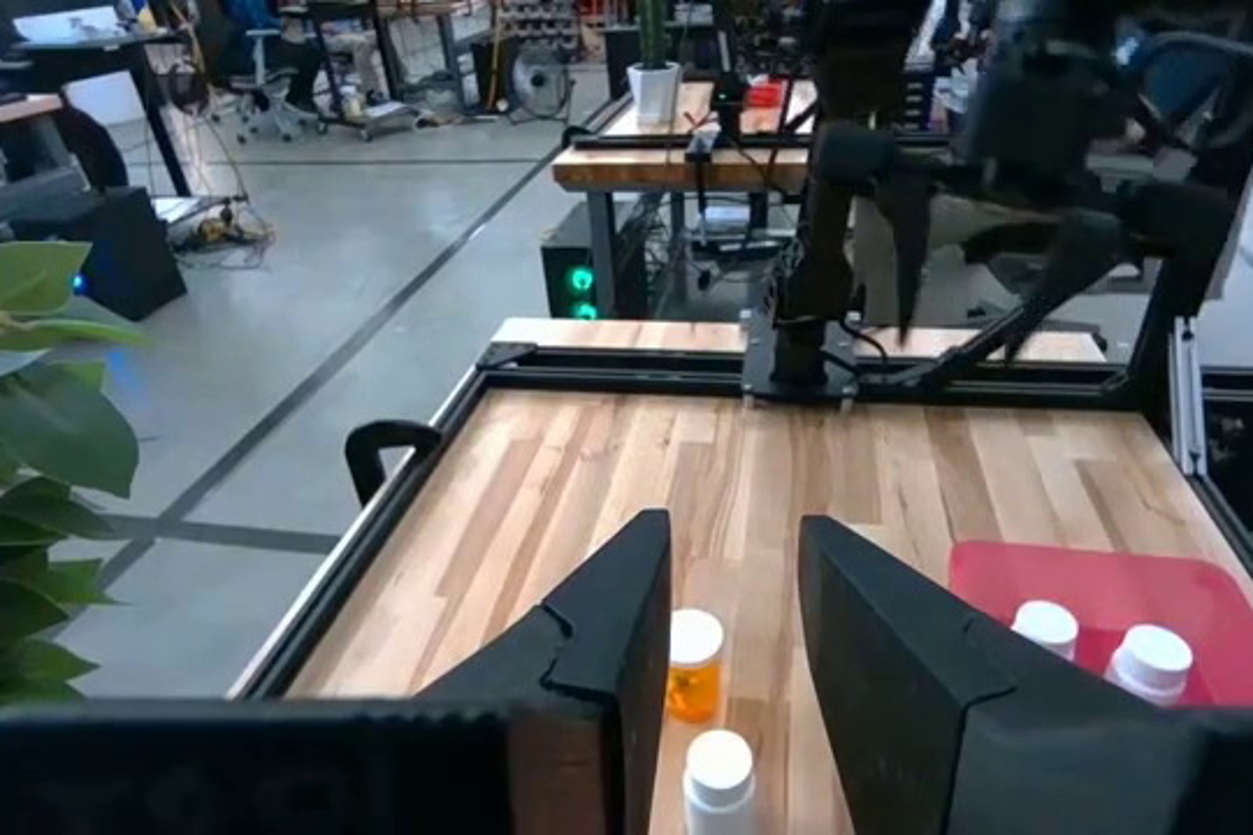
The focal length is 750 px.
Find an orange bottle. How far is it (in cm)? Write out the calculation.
Location: (694, 683)
Edges: (692, 722), (697, 611)
Span in pixels = √((697 − 692)² + (722 − 611)²) = 111 px
True span ≈ 7.8 cm
Depth = focal length × true span / span in pixels = 750 × 7.8 / 111 = 52.7 cm
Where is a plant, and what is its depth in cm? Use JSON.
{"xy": [29, 432], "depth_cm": 16.7}
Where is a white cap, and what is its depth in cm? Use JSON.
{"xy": [1054, 625], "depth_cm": 47.4}
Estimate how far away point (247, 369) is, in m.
2.854
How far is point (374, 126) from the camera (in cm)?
586.2
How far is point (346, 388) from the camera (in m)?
2.701
